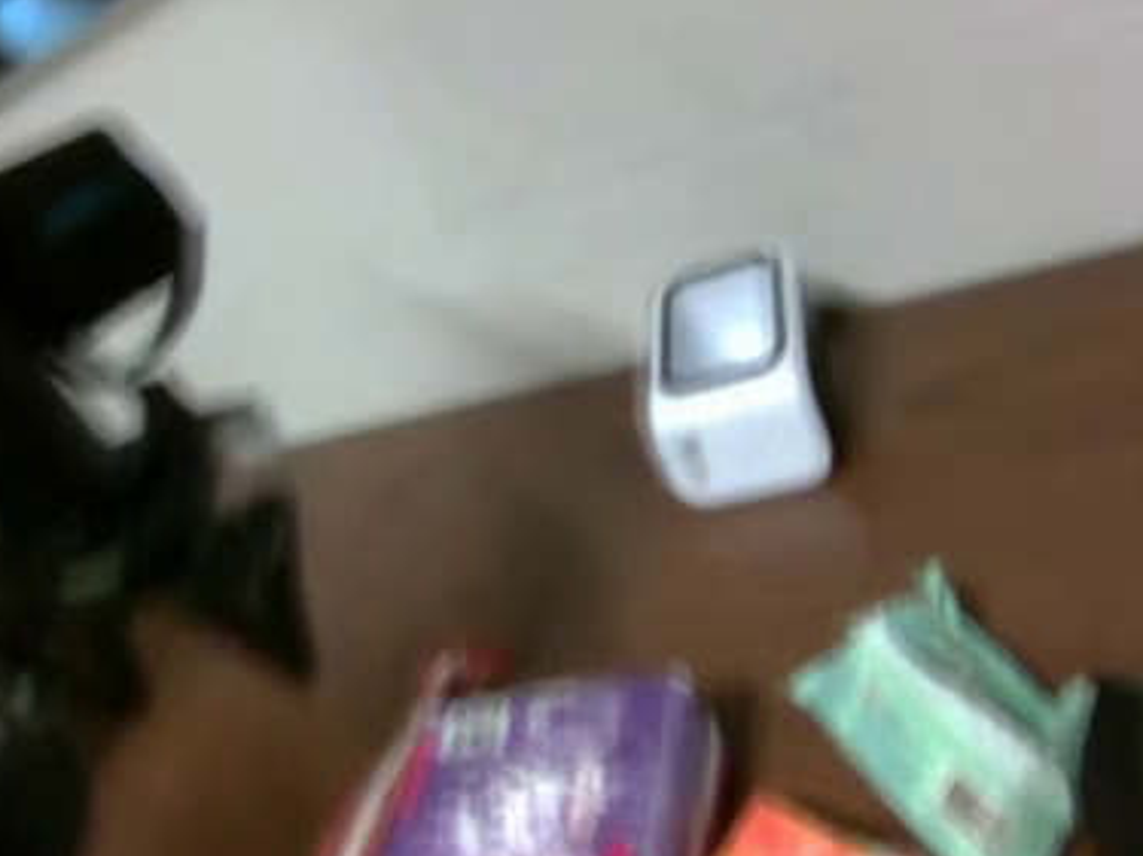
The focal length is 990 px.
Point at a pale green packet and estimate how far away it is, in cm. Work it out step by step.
Location: (940, 717)
Edge pixels: (875, 609), (1066, 843)
Apparent span = √((1066 − 875)² + (843 − 609)²) = 302 px
Actual span ≈ 10.1 cm
Depth = focal length × actual span / apparent span = 990 × 10.1 / 302 = 33.1 cm
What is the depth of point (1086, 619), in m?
0.380
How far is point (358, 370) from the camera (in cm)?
80.7
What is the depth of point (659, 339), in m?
0.553
